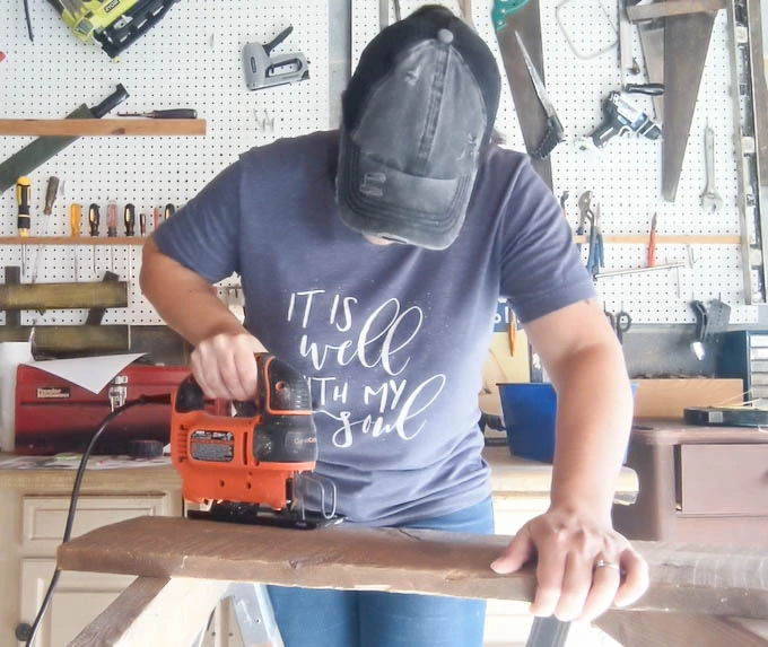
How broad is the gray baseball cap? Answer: 0.18m wide.
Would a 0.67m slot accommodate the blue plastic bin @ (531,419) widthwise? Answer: Yep
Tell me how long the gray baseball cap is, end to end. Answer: About 0.30m.
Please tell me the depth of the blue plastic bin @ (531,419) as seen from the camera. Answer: It's about 2.11m away.
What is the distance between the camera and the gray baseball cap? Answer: Approximately 1.31m.
